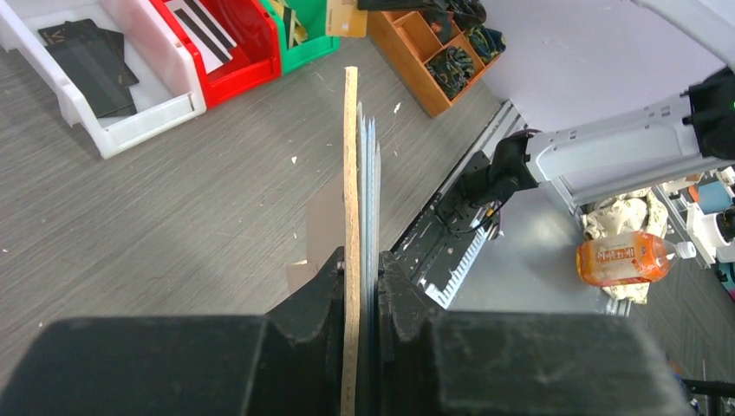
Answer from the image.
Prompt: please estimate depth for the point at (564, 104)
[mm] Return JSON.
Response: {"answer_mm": 810}

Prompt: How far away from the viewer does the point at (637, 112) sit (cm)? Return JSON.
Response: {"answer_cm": 47.3}

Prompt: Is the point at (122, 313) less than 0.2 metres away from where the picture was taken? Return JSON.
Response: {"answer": false}

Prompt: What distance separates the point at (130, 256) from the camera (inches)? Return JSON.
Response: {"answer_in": 14.9}

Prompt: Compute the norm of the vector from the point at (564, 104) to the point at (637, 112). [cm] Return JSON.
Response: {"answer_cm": 36.3}

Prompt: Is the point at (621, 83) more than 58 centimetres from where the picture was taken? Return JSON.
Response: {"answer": true}

